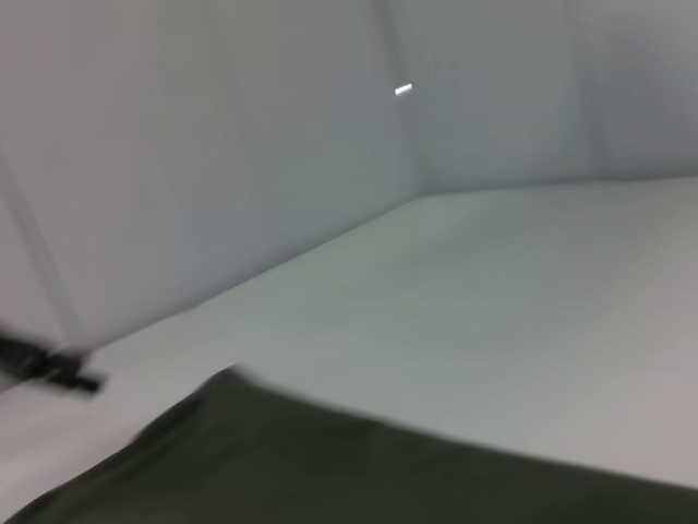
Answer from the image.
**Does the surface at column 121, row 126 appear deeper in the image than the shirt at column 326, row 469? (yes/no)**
Yes

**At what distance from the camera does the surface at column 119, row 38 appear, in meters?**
It's about 0.923 meters away.

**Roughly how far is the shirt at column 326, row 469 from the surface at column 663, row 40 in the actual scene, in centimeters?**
That's roughly 78.8 centimeters.

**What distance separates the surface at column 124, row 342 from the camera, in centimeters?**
Estimated at 91.5 centimeters.

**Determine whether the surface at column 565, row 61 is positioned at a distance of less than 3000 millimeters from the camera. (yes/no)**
Yes

